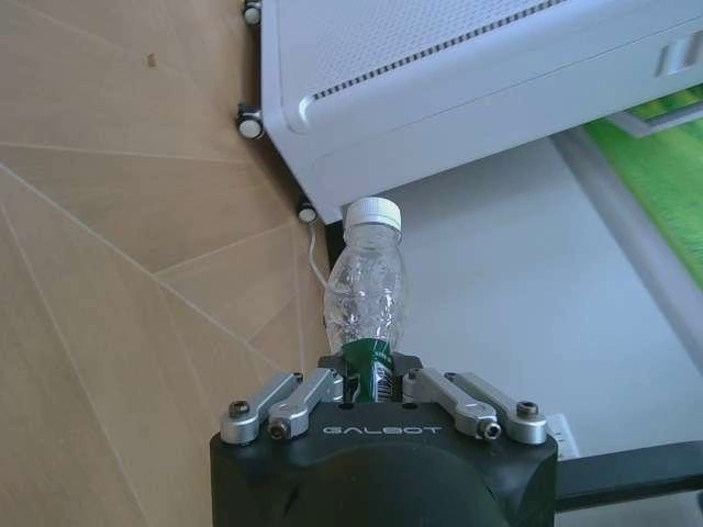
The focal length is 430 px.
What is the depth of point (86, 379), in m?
0.351
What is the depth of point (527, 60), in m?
0.771
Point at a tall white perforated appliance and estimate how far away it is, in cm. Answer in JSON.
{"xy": [387, 93], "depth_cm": 79.6}
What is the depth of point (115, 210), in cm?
44.8
